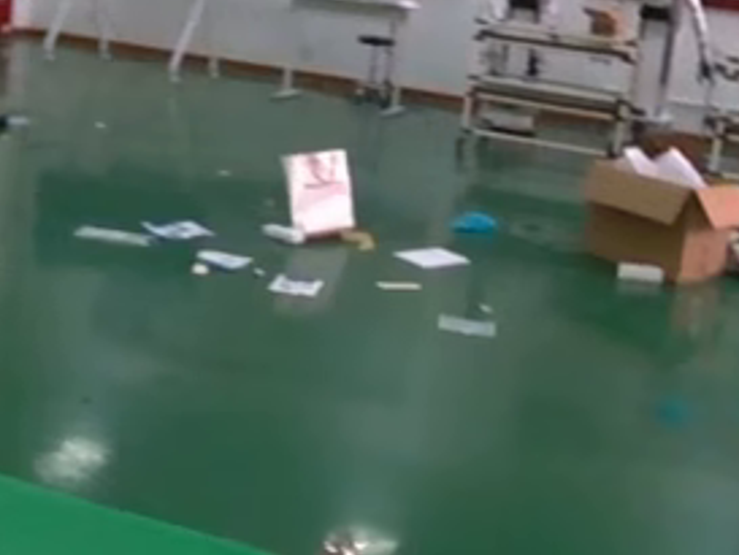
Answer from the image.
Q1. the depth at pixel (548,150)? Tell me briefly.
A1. About 7.13 m from the camera.

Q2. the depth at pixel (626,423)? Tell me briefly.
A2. That's 3.04 m.

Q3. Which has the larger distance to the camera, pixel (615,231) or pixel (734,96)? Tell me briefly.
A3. Pixel (734,96), it's more distant.

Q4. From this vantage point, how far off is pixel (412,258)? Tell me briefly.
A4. Roughly 4.33 m.

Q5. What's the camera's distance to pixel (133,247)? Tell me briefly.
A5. It's about 4.01 m away.

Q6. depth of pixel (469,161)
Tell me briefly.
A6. 6.41 m, roughly.

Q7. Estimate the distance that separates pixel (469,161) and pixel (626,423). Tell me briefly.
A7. Roughly 3.56 m in a straight line.

